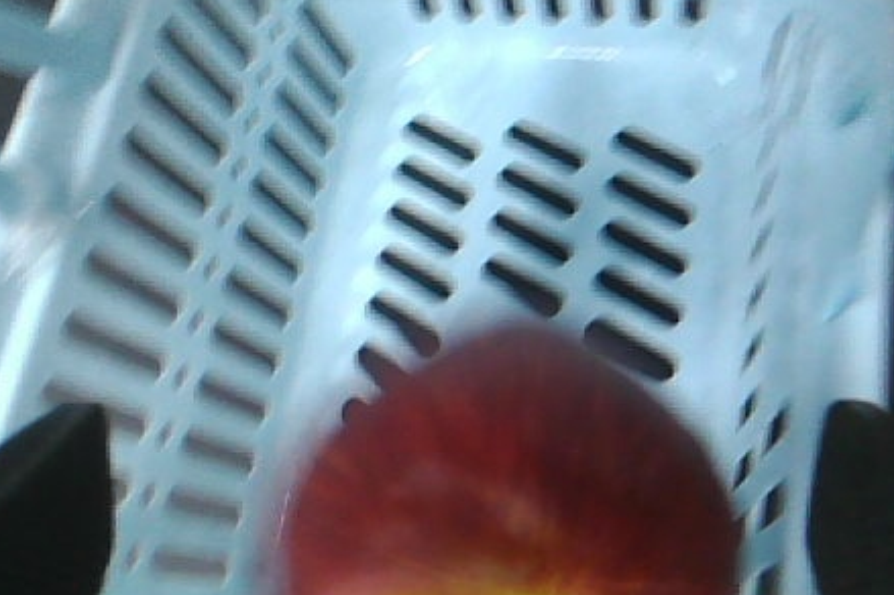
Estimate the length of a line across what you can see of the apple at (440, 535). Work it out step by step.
Physical size ~ 7.5 cm
Endpoints: (280, 535), (738, 535)
Size in pixels = 738 - 280 = 458 px
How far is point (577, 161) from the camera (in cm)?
38.5
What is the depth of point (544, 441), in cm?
15.4
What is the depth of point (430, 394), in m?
0.165
